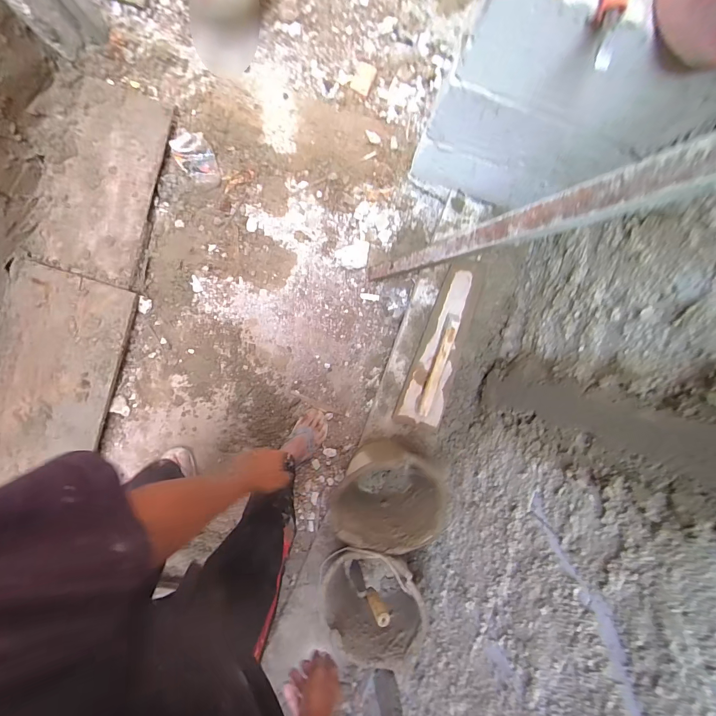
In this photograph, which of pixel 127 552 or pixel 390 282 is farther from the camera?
pixel 390 282

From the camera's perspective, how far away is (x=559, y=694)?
52.3cm

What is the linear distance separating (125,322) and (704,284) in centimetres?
124.2

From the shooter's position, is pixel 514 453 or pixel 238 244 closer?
pixel 514 453

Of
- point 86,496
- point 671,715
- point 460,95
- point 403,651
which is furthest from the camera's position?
point 403,651

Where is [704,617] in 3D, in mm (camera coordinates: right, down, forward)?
(380, 285, 383)

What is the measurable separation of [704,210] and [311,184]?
2.927 feet

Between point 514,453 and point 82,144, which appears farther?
point 82,144

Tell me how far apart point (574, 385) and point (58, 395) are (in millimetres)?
1290

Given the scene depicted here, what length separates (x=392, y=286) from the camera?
107.7 cm

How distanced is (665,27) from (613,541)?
716mm

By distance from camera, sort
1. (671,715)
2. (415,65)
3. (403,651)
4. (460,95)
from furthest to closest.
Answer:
(415,65) → (403,651) → (460,95) → (671,715)

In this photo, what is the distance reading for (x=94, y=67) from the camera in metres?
0.92

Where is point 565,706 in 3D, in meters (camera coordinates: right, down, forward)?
(0.302, 0.508, 0.509)

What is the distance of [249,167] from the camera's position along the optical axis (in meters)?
1.02

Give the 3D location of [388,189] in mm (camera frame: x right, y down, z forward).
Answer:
(91, -506, 1046)

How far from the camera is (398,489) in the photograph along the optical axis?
1.06 meters

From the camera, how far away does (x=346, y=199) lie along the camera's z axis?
105.0 centimetres

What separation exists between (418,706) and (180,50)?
1.81 meters

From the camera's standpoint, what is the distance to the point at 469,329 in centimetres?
103.4

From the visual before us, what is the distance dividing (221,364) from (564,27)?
41.05 inches

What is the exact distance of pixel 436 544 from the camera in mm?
1018

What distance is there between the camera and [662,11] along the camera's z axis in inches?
18.38
